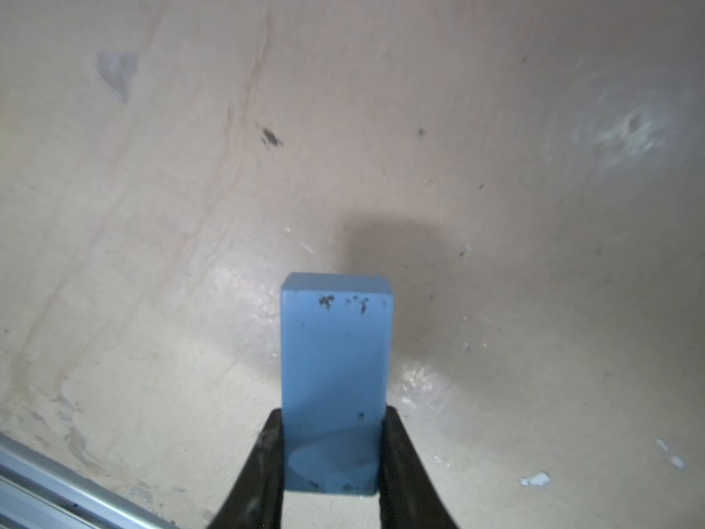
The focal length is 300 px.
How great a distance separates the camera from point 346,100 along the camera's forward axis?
4.17 inches

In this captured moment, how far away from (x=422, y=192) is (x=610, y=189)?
0.063 metres

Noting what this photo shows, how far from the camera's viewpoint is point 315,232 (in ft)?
0.377

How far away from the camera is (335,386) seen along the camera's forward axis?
0.260ft

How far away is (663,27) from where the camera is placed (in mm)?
99

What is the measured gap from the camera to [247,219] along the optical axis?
4.52 inches

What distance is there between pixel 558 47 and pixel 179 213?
0.145 meters

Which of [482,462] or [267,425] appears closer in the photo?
[267,425]

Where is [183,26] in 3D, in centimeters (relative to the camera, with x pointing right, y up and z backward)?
(-6.1, 8.1, -10.3)

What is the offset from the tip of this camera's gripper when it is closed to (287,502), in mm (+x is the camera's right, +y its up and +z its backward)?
(-23, -55, -44)

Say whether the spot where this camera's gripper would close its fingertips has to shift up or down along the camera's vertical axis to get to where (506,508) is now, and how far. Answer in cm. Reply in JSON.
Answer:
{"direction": "down", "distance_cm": 4.8}

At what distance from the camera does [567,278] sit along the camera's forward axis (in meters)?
0.115

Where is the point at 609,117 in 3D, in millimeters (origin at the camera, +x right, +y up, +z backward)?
(85, 46, -105)

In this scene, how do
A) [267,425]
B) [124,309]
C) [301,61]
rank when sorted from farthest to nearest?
[124,309]
[301,61]
[267,425]

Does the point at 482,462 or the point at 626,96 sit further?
the point at 482,462

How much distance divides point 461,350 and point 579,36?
107mm

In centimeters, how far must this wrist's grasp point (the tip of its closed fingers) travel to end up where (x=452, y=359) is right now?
5.7

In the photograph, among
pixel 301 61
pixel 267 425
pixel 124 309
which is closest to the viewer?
pixel 267 425

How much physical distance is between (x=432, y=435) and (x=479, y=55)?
13.6 centimetres

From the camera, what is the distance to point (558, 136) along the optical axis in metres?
0.106

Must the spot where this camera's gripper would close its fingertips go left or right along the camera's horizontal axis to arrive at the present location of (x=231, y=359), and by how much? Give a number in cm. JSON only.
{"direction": "left", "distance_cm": 4.4}

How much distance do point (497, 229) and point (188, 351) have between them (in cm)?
13.4

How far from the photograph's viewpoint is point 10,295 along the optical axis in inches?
4.93

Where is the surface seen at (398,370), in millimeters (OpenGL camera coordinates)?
(18, -41, -124)

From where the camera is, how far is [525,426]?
0.414 ft

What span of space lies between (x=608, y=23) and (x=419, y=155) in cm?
6.7

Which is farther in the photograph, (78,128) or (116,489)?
(116,489)
